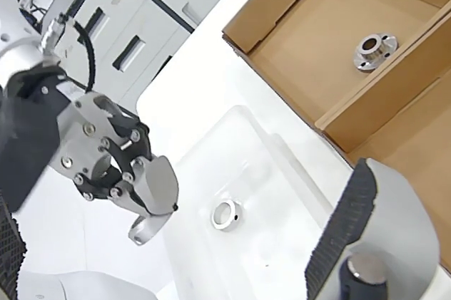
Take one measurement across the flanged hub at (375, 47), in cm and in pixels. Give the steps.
Actual size ≈ 5.9 cm
Edges: (355, 66), (390, 35)
Apparent size = √((390 − 355)² + (66 − 35)²) = 47 px
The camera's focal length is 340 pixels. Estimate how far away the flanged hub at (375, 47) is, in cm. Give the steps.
Depth = focal length × actual size / apparent size = 340 × 5.9 / 47 = 42.7 cm
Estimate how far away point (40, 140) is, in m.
0.19
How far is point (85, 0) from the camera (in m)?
0.96
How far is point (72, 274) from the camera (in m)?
0.58
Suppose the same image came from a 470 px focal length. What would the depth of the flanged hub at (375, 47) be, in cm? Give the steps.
Depth = focal length × actual size / apparent size = 470 × 5.9 / 47 = 59.0 cm
